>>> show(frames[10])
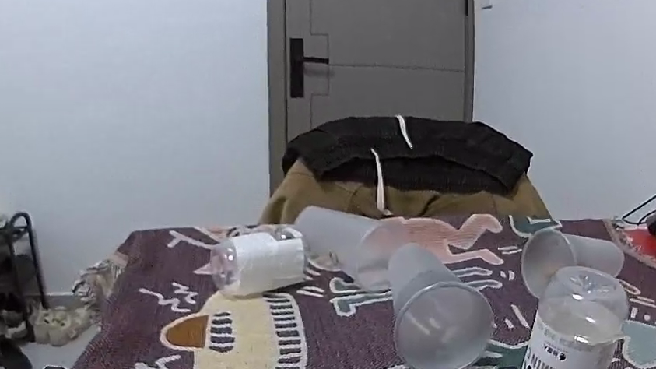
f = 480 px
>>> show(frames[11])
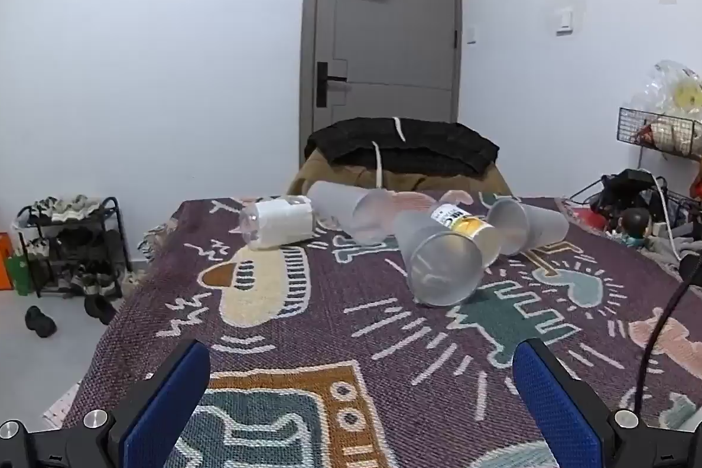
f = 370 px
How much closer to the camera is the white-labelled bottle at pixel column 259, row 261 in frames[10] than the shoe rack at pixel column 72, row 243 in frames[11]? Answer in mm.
958
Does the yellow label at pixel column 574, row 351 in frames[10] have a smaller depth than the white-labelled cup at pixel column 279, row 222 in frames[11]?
yes
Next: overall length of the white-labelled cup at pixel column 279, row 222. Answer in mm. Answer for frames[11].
114
